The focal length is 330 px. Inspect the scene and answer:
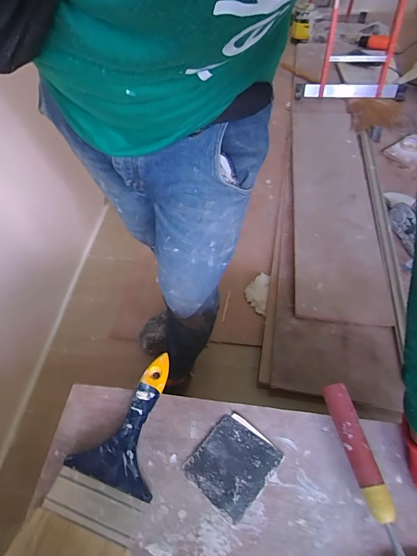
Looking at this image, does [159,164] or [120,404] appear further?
[159,164]

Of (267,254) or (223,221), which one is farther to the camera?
(267,254)

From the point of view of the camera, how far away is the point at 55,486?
0.322 m

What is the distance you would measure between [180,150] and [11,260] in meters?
0.796

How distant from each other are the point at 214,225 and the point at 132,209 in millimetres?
226

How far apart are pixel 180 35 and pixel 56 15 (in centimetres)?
10.4

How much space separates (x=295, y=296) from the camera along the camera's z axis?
1.137m

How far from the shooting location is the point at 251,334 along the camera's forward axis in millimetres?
1114

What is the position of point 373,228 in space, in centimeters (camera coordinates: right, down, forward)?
(63.6, -19.0, 126.3)

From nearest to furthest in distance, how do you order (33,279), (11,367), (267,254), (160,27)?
(160,27)
(11,367)
(33,279)
(267,254)

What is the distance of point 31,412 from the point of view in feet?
3.335

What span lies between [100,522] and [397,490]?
0.289 meters

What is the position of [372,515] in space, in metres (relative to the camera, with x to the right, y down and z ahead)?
(0.153, 0.222, 0.306)

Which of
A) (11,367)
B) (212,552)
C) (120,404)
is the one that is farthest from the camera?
(11,367)

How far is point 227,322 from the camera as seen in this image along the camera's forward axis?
1.172m

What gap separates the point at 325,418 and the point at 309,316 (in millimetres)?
747

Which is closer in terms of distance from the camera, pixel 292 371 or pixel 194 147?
pixel 194 147

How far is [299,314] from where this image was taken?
3.615 feet

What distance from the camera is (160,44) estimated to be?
0.698 ft

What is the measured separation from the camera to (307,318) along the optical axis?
3.744 ft

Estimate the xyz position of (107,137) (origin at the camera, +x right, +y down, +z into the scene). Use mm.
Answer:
(-131, -182, 424)

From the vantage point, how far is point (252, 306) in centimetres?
117.3

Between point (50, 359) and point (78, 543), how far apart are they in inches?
36.78
